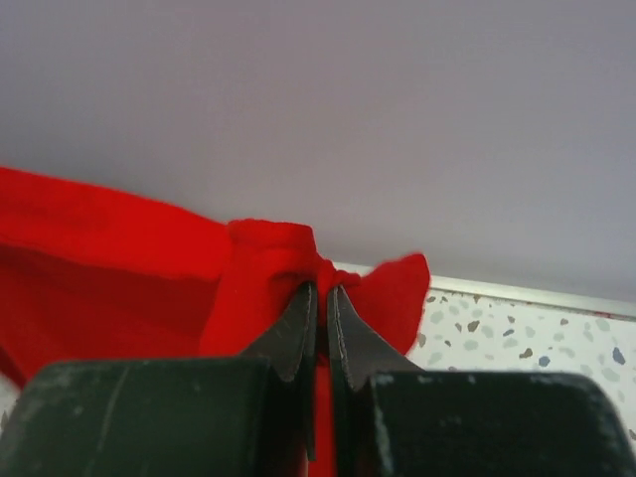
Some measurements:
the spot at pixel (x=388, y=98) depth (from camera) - 34.4 centimetres.
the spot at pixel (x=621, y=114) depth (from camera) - 30.2 centimetres.
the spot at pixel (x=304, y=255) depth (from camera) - 13.6 centimetres.
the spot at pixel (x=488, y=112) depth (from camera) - 33.1 centimetres.
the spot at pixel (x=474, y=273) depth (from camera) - 56.7 centimetres.
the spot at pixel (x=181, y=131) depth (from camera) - 45.5 centimetres.
